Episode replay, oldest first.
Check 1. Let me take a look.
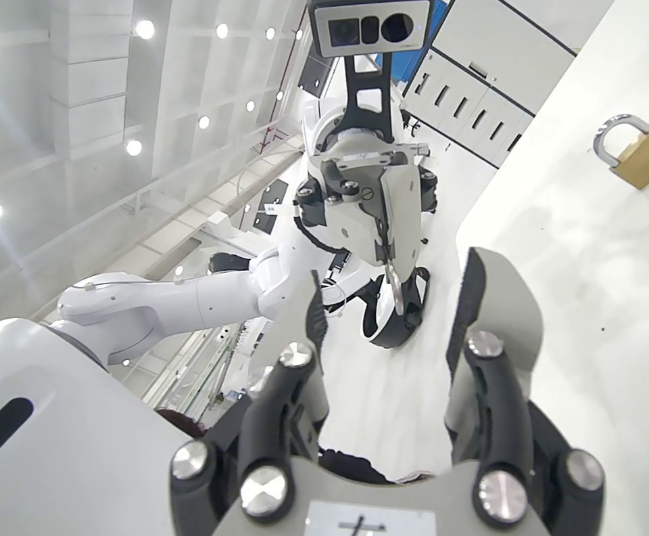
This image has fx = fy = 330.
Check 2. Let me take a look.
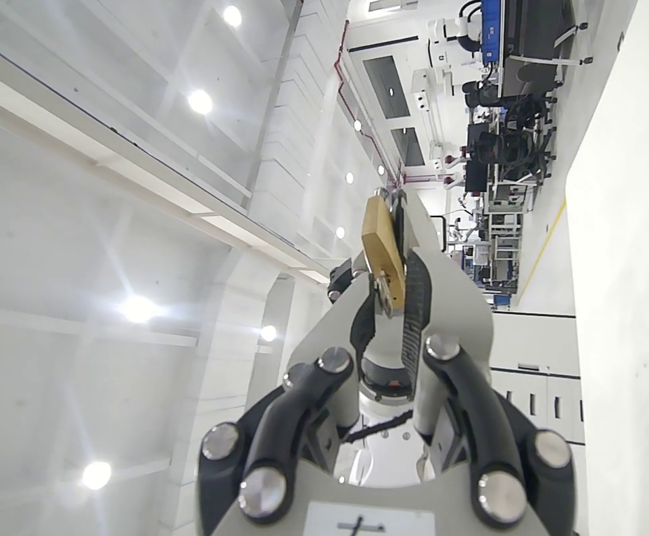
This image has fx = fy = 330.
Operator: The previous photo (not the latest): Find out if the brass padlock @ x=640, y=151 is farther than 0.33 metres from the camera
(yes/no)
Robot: no
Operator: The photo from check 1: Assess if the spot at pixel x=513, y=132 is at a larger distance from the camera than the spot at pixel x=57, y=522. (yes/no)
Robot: yes
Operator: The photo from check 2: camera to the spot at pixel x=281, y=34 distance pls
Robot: 4.46 metres
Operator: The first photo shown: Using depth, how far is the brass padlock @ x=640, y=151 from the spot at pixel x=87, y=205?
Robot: 4.89 metres
